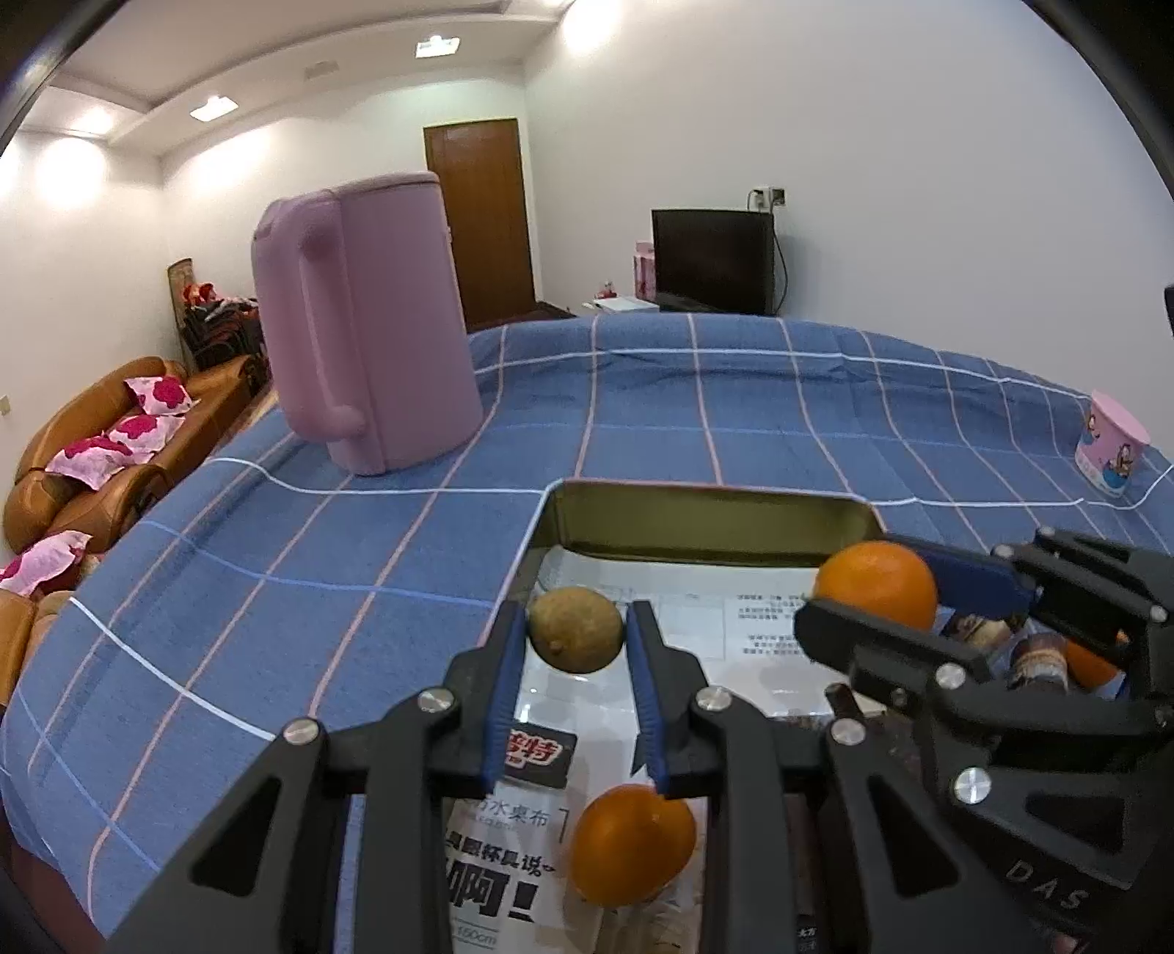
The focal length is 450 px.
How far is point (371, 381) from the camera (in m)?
0.28
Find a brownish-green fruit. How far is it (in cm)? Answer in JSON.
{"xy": [577, 627], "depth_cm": 11.5}
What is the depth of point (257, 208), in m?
2.56
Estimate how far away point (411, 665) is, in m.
0.17
